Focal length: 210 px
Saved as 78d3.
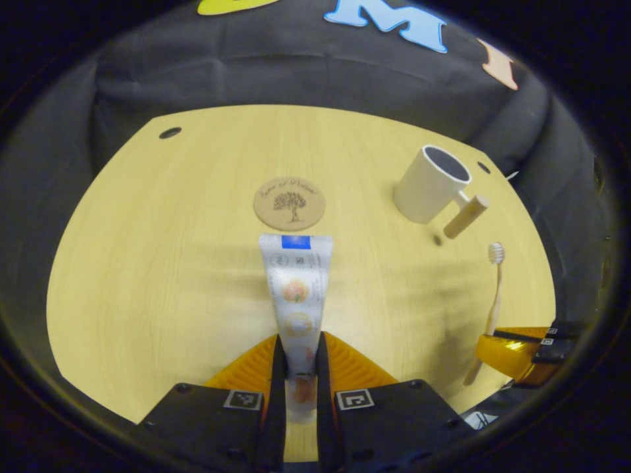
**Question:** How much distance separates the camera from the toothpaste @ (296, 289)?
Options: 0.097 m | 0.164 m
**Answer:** 0.097 m

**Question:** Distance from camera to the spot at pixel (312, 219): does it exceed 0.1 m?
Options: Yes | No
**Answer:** Yes

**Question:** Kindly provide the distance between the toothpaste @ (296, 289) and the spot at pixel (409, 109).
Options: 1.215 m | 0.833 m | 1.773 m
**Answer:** 0.833 m

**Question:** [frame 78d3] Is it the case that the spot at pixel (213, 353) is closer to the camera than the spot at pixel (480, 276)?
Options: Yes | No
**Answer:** Yes

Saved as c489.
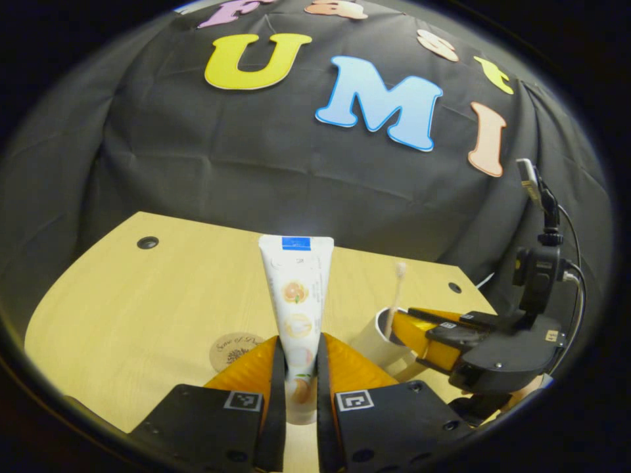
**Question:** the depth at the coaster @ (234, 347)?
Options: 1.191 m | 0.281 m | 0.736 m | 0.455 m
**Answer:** 0.281 m

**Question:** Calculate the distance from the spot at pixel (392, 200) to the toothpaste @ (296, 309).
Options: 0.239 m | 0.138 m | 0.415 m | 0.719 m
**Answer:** 0.719 m

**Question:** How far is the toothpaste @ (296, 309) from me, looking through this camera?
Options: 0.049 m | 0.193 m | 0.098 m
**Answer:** 0.098 m

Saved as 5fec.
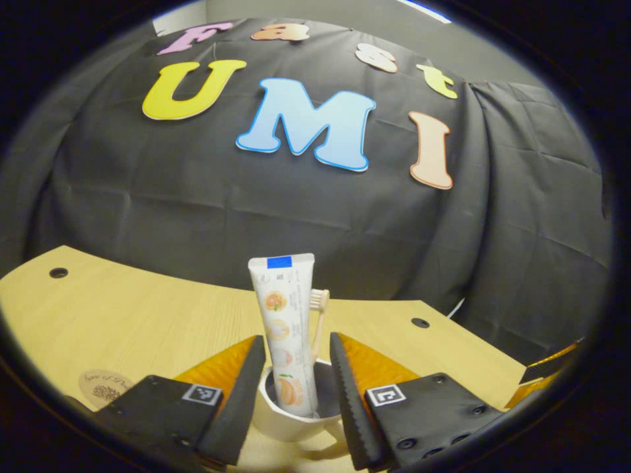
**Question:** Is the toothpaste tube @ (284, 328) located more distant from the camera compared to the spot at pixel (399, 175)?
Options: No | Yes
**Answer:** No

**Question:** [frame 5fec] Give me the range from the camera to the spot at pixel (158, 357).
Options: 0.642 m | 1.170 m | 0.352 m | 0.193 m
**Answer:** 0.193 m

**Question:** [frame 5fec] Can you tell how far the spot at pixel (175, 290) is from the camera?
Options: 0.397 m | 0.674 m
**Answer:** 0.397 m

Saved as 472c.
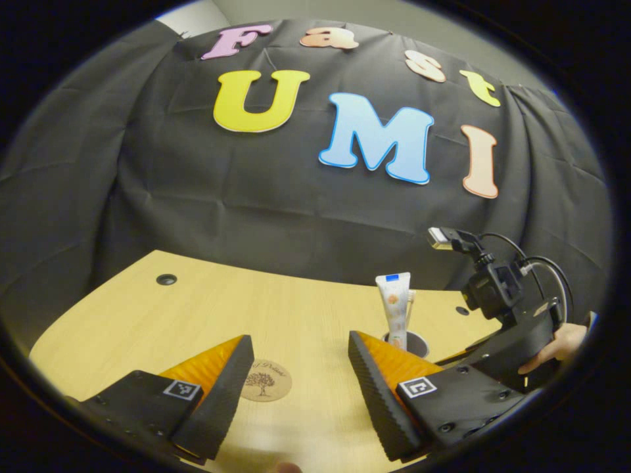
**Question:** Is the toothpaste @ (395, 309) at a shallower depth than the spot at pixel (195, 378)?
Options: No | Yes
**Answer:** No

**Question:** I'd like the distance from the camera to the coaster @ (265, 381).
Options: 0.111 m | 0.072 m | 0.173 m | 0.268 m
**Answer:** 0.268 m

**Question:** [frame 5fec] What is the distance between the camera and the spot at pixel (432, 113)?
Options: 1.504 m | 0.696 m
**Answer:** 0.696 m

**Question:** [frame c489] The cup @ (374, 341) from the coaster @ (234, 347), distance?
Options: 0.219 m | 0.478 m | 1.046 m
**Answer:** 0.219 m

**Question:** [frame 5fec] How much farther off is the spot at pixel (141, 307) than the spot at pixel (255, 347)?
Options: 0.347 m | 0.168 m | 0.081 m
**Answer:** 0.168 m

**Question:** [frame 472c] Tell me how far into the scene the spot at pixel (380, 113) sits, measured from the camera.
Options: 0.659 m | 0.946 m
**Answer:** 0.659 m

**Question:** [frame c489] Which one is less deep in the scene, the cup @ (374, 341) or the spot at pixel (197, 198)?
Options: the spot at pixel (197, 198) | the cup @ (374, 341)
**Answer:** the cup @ (374, 341)

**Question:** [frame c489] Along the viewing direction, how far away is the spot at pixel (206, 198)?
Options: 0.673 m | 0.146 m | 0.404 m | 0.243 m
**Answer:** 0.673 m

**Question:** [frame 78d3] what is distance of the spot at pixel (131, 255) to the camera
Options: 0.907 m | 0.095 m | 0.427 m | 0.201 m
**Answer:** 0.201 m

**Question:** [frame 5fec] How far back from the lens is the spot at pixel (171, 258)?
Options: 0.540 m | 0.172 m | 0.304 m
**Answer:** 0.540 m

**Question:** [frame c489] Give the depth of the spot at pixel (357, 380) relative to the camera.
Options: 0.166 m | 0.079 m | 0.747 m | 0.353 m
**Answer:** 0.079 m

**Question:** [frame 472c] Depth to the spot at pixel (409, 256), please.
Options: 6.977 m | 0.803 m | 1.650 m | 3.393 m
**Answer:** 0.803 m

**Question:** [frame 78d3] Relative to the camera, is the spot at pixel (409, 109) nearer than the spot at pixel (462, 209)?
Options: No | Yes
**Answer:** No

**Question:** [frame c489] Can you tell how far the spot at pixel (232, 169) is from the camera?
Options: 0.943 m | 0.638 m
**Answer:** 0.638 m

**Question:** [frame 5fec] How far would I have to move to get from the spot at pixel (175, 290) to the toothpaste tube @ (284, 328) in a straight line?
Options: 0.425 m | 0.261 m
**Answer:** 0.425 m

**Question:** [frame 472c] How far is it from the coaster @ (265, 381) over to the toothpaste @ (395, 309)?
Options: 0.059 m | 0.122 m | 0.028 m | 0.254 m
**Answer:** 0.254 m

